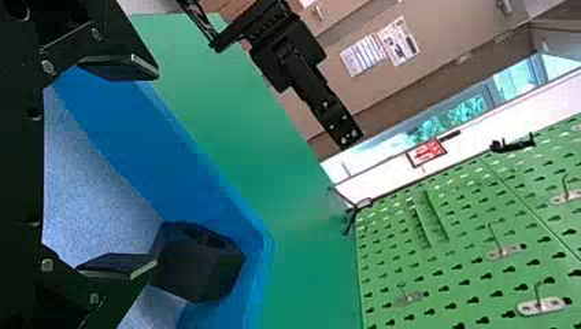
Tell me whether the surface at x=473, y=54 is closer to the camera than the surface at x=281, y=257. (yes/no) Answer: No
Given the surface at x=240, y=99 and the surface at x=62, y=89, return the one farther from the camera. Answer: The surface at x=240, y=99
Give me the range from the camera to the surface at x=399, y=104. [cm] Answer: 238.6 cm
